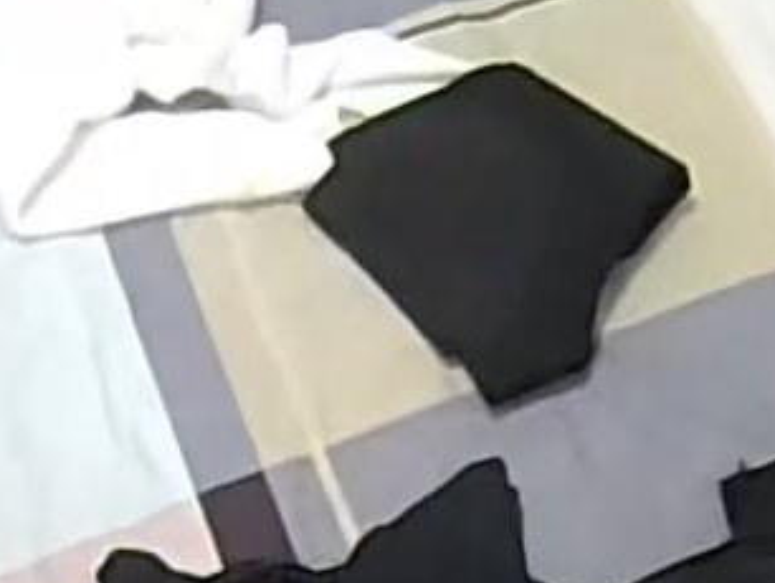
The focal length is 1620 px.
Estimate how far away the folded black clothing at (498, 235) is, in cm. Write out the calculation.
Opposite edges: (310, 188), (592, 362)
True span ≈ 23.4 cm
Span in the image = √((592 - 310)² + (362 - 188)²) = 331 px
Distance from the camera = focal length · true span / span in the image = 1620 · 23.4 / 331 = 114.5 cm
